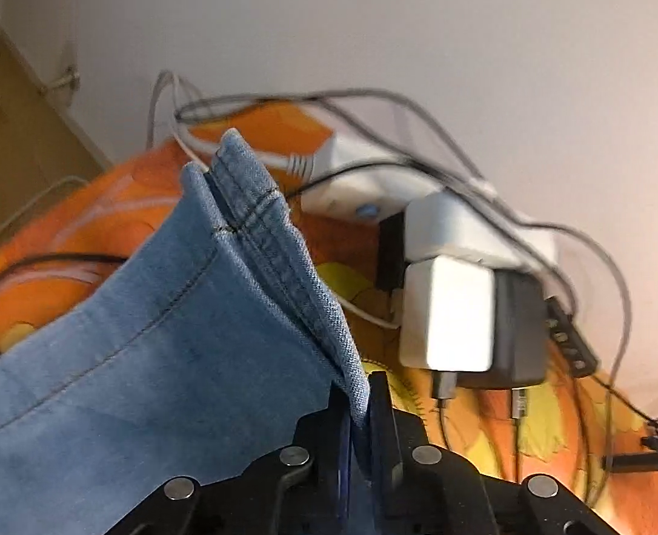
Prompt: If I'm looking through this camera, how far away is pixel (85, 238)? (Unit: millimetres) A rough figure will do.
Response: 165 millimetres

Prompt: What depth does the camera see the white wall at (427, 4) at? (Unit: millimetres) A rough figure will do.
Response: 181 millimetres

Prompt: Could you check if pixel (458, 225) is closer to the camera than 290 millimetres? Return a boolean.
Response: true

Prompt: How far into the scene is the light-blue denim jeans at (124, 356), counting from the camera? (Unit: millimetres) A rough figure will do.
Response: 128 millimetres

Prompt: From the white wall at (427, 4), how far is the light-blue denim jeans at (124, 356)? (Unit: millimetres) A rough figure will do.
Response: 244 millimetres

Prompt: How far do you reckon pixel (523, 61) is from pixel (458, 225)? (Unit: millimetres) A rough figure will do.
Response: 114 millimetres

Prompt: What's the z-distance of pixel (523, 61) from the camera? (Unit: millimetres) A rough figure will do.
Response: 171 millimetres

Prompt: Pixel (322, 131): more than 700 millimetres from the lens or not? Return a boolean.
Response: false

